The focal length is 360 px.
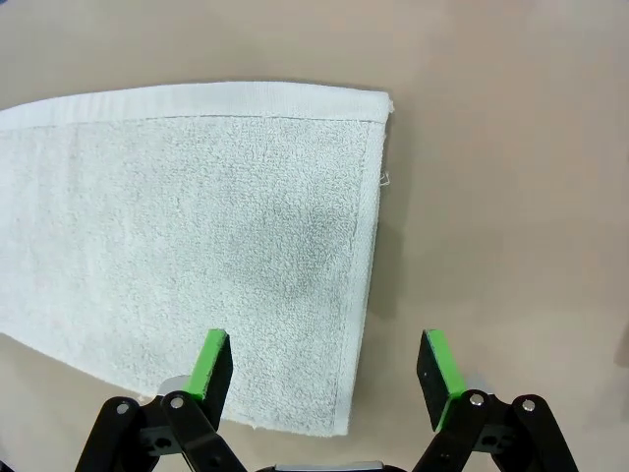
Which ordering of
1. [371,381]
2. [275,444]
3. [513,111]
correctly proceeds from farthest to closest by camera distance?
[275,444] > [371,381] > [513,111]

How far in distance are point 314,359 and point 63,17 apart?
0.878 ft

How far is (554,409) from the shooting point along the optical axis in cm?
17.0

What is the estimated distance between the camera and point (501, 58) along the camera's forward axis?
0.133m

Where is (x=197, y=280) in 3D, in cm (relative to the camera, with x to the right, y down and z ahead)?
(-6.3, 1.9, 18.0)

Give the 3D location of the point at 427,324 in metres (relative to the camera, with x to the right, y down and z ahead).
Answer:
(0.055, 0.040, 0.168)

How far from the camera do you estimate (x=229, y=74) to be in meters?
0.153

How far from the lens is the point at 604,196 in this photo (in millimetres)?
139

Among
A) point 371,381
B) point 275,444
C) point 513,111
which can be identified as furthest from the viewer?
point 275,444

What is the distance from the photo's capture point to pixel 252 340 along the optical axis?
18.3 centimetres

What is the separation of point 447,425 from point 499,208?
10.6cm

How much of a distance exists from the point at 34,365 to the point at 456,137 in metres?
0.356

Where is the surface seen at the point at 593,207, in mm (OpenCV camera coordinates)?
(141, -18, 141)

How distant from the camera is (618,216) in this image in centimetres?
13.9

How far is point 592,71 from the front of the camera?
4.93 inches

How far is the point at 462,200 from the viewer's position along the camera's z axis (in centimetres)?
15.2

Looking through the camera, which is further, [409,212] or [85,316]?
[85,316]

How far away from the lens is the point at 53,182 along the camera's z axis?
180mm

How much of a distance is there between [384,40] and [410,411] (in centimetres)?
19.2

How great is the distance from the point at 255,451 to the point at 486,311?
16.9 centimetres

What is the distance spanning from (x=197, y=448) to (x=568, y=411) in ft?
0.721

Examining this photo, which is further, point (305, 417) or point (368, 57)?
point (305, 417)
